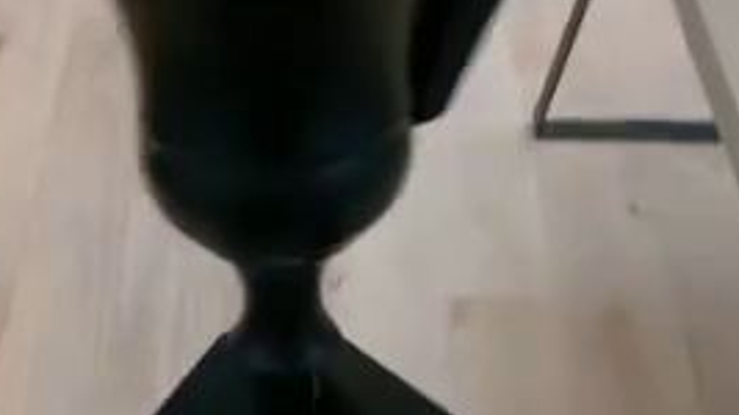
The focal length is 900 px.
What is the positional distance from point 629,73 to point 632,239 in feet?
0.34

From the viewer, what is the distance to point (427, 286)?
0.40 metres

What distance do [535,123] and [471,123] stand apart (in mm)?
30

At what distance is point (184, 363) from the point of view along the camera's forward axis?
14.35 inches

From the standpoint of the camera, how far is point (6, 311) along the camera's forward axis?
36.9 centimetres

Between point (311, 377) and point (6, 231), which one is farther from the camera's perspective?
point (6, 231)

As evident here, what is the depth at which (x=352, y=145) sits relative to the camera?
0.08m

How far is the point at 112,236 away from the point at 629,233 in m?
0.23

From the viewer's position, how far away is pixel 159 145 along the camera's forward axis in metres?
0.08

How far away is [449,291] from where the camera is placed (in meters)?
0.40

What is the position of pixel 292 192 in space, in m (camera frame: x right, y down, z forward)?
(-0.007, -0.001, 0.078)

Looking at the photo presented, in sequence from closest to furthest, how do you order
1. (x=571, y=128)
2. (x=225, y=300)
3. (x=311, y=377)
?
(x=311, y=377) < (x=225, y=300) < (x=571, y=128)

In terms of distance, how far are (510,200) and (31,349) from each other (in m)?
0.22

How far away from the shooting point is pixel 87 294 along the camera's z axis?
37.8 centimetres

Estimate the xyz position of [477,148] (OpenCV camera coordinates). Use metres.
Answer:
(0.048, -0.028, 0.448)

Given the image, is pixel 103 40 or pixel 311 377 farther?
pixel 103 40

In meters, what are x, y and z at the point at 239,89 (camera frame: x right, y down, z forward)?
(-0.011, -0.010, 0.073)

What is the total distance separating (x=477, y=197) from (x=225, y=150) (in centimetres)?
35.9

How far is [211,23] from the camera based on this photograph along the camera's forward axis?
0.230 feet

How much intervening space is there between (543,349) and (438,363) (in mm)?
43

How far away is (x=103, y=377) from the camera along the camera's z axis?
1.171 feet

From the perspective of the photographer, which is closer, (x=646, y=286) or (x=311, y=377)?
(x=311, y=377)

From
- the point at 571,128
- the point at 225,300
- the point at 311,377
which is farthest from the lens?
the point at 571,128
